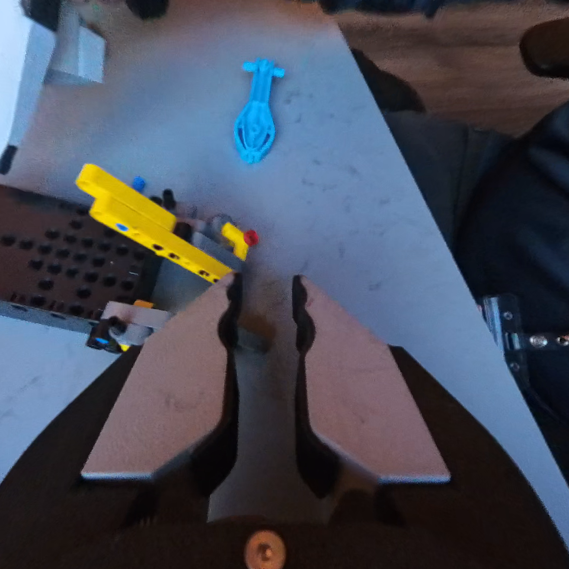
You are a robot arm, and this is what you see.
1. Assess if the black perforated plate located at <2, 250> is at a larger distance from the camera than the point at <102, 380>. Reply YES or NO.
YES
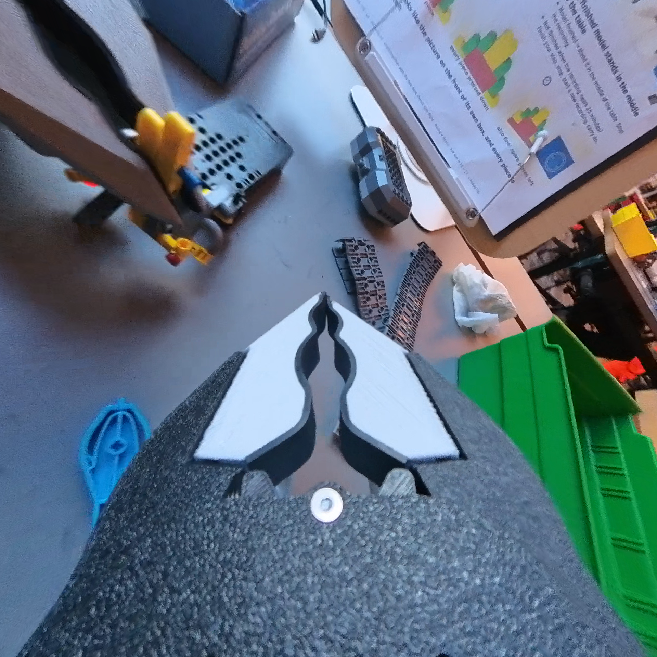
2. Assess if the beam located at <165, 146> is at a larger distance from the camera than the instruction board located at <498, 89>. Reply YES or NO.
NO
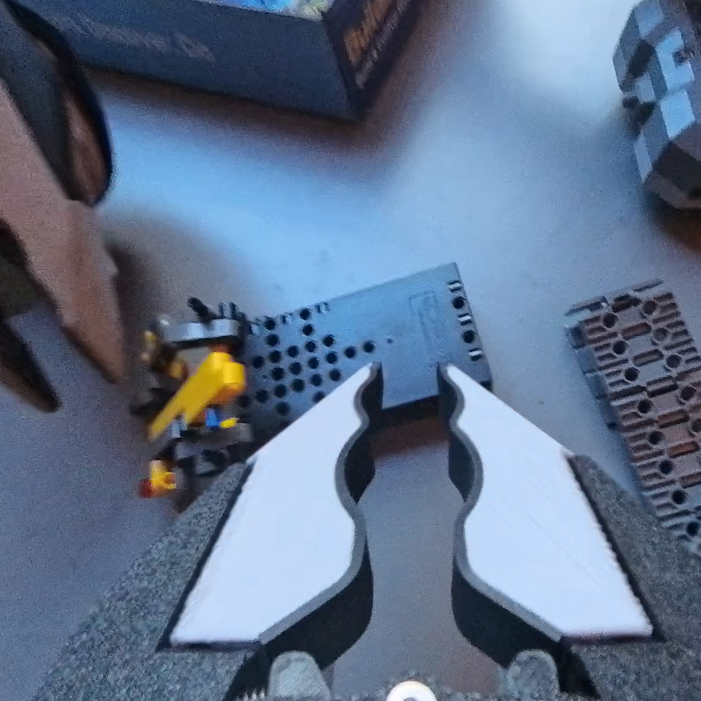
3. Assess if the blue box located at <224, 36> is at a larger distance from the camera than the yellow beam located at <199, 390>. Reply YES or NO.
YES
